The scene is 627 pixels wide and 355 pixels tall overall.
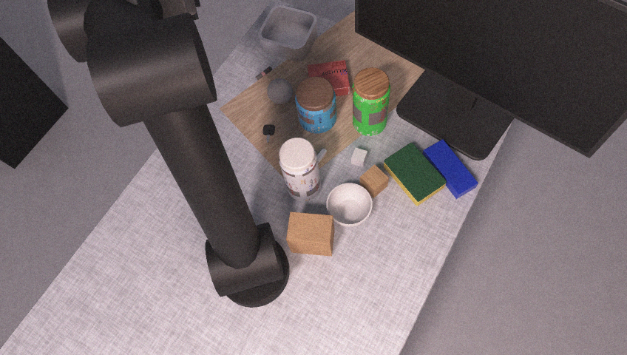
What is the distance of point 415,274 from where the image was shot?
0.940 meters

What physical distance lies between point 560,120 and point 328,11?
1.716 metres

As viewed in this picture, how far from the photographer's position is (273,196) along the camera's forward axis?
1030mm

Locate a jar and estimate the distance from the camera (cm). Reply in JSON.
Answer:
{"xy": [370, 101], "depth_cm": 94.9}

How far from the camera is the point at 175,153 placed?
0.622m

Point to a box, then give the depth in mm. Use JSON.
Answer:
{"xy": [310, 234], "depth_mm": 900}

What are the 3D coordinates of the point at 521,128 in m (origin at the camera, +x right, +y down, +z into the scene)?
(0.866, -0.205, 2.072)

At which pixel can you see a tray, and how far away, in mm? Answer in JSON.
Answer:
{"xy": [288, 32], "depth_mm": 1204}

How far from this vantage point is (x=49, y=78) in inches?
93.49

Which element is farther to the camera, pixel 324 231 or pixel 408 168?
pixel 408 168

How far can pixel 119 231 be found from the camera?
1.023 meters

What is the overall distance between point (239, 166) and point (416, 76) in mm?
447

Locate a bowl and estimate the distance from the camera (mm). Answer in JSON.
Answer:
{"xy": [349, 204], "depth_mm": 1005}

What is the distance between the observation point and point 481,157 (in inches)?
40.15

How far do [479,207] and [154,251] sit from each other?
1.351 metres

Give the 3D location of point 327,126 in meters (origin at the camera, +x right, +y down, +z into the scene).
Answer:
(0.031, -0.109, 1.061)

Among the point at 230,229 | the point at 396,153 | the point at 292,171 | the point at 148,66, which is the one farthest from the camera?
the point at 396,153

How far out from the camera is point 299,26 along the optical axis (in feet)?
3.969

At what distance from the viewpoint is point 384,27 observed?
1.010 meters

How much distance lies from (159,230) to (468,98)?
2.268 feet

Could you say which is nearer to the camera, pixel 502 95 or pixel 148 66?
pixel 148 66
